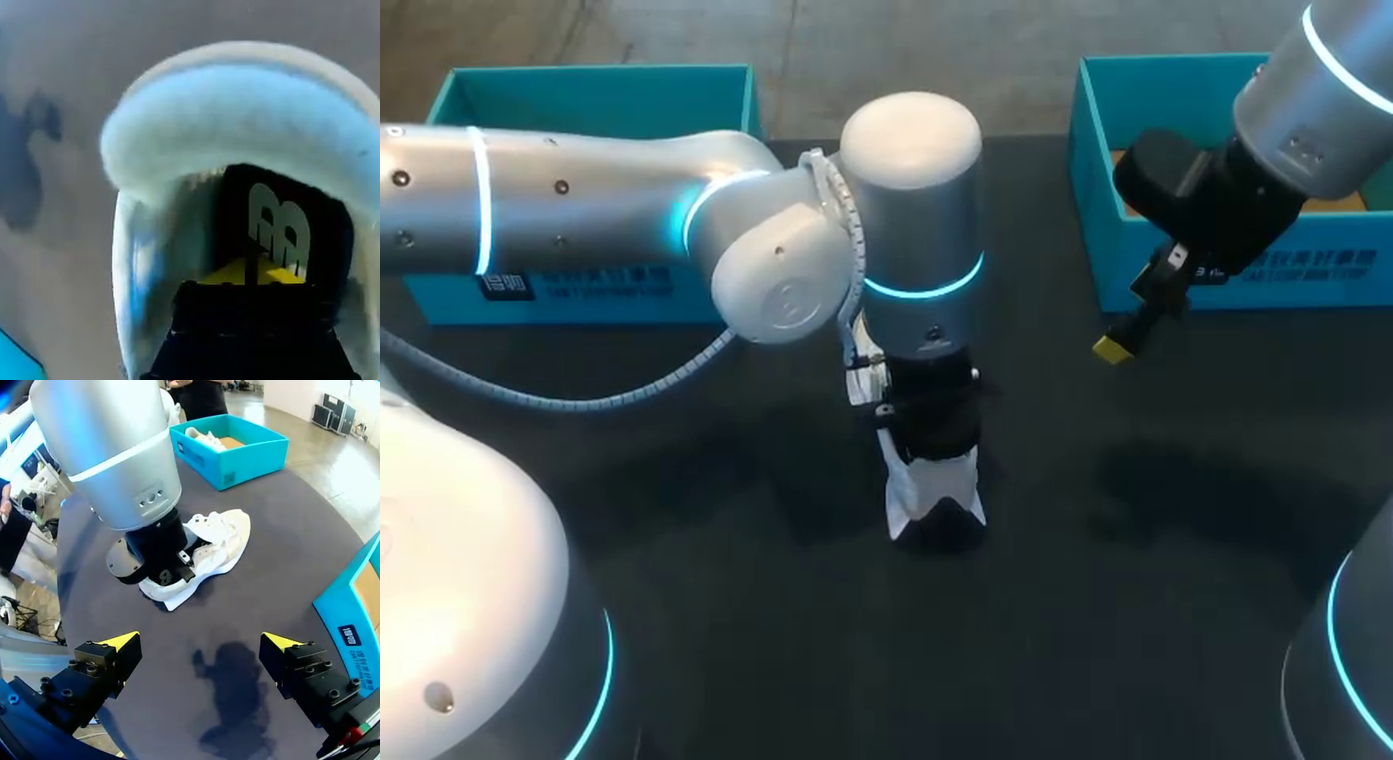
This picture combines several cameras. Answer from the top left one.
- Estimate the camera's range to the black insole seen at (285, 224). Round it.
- roughly 9 centimeters
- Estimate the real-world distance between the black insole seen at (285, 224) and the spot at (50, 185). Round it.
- roughly 18 centimeters
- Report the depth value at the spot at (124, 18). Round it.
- roughly 16 centimeters
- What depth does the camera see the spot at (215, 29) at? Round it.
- roughly 14 centimeters
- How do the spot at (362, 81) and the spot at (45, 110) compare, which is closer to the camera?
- the spot at (362, 81)
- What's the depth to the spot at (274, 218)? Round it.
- roughly 9 centimeters
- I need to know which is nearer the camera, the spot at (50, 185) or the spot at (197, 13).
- the spot at (197, 13)
